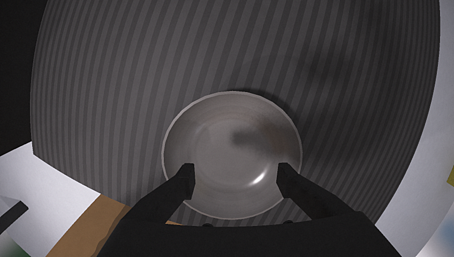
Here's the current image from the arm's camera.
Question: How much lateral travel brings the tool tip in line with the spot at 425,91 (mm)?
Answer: Right by 408 mm.

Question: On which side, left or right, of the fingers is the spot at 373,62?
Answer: Right.

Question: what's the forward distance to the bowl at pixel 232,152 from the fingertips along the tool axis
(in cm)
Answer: 10.0 cm.

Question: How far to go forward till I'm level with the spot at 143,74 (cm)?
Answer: 10.3 cm.

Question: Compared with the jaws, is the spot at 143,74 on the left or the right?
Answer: Left.

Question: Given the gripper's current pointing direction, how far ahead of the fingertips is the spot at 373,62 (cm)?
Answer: 9.8 cm.

